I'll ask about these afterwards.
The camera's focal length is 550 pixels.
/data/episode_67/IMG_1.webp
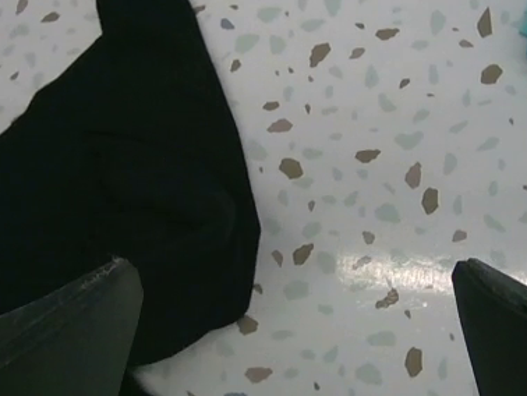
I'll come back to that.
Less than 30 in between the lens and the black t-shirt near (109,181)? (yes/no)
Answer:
yes
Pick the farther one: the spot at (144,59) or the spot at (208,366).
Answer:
the spot at (144,59)
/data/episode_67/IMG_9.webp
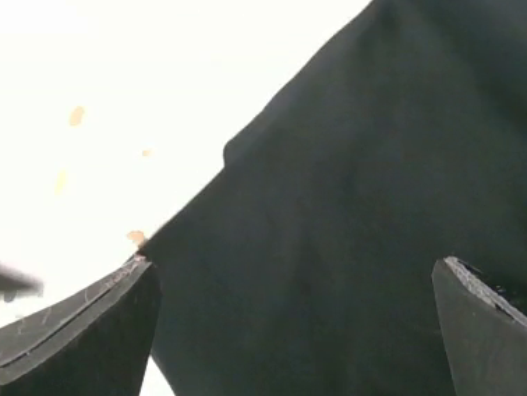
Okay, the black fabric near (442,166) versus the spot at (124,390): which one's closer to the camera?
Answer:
the spot at (124,390)
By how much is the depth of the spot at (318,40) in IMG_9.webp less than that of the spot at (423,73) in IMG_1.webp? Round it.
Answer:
8 in
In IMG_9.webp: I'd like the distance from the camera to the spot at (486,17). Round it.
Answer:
approx. 7 in
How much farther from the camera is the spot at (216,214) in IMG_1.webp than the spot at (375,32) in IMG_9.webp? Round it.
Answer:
9 in
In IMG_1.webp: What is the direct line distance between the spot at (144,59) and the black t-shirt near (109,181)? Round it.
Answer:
approx. 5 in
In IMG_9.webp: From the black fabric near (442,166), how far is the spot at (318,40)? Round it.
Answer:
approx. 4 in
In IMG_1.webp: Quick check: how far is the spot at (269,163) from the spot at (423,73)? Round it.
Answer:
approx. 6 in
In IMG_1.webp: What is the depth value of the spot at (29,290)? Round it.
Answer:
approx. 19 in
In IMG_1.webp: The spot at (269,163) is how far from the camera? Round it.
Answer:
approx. 18 in
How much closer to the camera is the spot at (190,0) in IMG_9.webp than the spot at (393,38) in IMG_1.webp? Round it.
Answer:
6 in
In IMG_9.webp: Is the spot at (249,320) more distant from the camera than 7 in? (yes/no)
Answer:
yes
